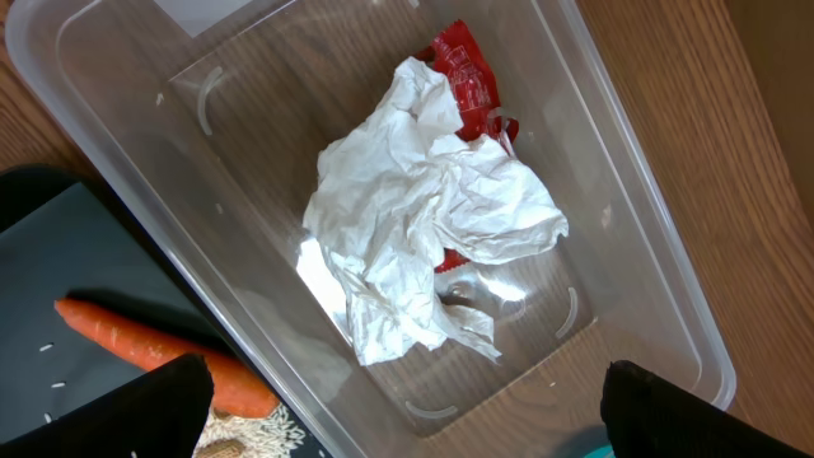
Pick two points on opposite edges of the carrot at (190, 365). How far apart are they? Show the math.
Actual size ≈ 13.0 cm
Edge pixels: (66, 299), (273, 409)
Size in pixels = √((273 − 66)² + (409 − 299)²) = 234 px
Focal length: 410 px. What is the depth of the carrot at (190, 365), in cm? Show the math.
Depth = focal length × actual size ÷ size in pixels = 410 × 13.0 ÷ 234 = 22.8 cm
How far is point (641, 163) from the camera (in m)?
0.19
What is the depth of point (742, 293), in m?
0.34
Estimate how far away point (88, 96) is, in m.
0.22
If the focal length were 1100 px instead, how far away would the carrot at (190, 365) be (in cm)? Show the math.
Depth = focal length × actual size ÷ size in pixels = 1100 × 13.0 ÷ 234 = 61.1 cm
